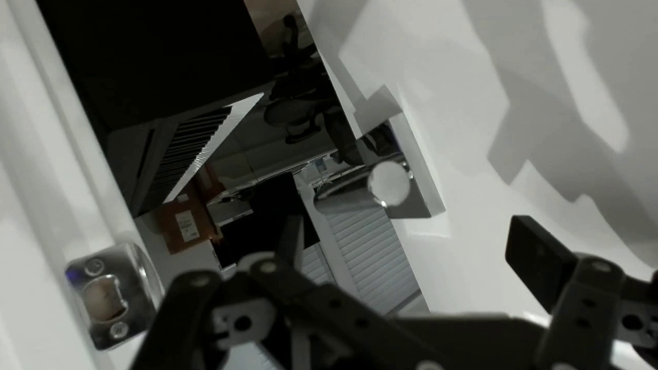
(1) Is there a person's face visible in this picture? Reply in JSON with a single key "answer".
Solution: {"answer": "no"}
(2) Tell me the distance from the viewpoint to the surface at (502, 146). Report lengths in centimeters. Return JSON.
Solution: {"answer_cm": 18.0}
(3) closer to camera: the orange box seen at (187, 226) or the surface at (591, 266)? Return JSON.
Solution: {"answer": "surface at (591, 266)"}
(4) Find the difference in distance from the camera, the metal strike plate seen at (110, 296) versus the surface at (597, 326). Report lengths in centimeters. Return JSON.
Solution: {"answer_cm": 14.2}
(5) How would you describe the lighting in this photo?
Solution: Bright white surfaces, with a dim, dark area beyond
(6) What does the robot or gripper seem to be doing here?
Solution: It seems to be opening or closing a door.
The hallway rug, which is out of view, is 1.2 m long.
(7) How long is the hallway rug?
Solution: The hallway rug is 1.2 m long.
